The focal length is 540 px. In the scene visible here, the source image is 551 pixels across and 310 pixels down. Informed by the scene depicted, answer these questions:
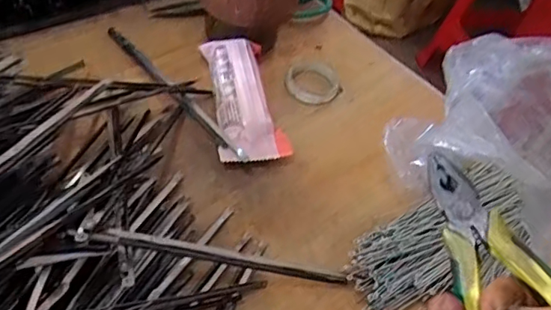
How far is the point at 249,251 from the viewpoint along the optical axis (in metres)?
0.35

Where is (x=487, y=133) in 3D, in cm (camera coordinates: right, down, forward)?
(13.9, -1.4, 35.4)

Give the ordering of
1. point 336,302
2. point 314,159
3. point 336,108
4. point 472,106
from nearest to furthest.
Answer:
point 336,302 → point 472,106 → point 314,159 → point 336,108

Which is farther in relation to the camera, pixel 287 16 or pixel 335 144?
pixel 287 16

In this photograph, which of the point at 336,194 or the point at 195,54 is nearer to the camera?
the point at 336,194

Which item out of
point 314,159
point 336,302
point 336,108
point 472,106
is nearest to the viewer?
point 336,302

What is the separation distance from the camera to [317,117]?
44.7 cm

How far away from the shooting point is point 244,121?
39.9cm

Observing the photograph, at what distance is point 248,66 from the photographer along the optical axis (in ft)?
1.41

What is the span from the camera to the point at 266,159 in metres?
0.39

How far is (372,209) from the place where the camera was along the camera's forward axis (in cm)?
39.4

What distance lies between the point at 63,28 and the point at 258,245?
26.3 cm

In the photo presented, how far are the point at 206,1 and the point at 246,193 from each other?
17.5cm

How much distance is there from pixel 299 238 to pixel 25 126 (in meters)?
0.18

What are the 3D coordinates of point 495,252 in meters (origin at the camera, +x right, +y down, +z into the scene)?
(0.114, 0.050, 0.279)

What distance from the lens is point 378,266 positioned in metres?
0.35

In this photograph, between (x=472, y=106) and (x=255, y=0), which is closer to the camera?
(x=472, y=106)

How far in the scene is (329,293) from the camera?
340 millimetres

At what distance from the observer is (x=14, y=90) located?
0.32 meters

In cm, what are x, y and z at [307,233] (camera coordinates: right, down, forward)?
(2.2, 5.3, 36.9)

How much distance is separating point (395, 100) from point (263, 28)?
0.13m

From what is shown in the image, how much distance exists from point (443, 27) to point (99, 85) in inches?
56.61

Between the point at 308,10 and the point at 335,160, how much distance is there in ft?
0.69
